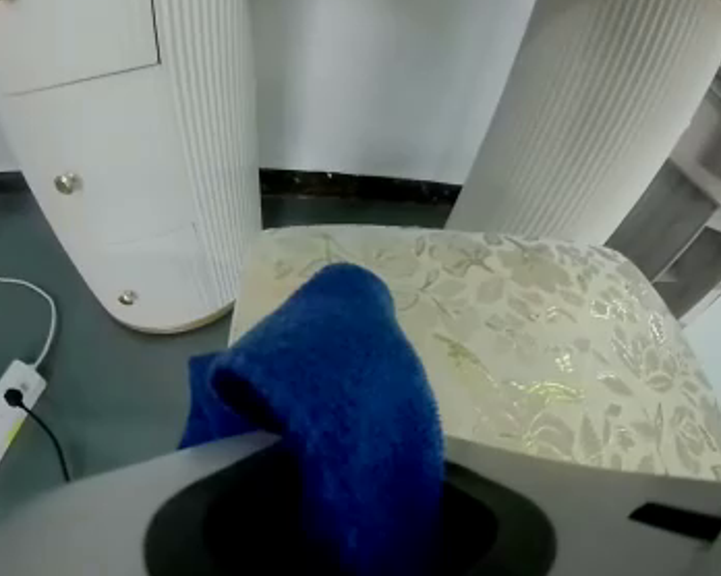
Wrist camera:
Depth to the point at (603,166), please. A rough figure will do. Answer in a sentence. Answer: The depth of the point at (603,166) is 0.35 metres.
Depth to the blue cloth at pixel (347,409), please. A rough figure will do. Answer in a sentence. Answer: The depth of the blue cloth at pixel (347,409) is 0.08 metres.
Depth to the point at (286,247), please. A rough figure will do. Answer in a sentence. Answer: The depth of the point at (286,247) is 0.16 metres.
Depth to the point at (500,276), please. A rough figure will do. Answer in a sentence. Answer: The depth of the point at (500,276) is 0.18 metres.
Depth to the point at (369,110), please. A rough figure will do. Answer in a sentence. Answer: The depth of the point at (369,110) is 0.72 metres.
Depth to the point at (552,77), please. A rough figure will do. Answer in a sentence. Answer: The depth of the point at (552,77) is 0.33 metres.
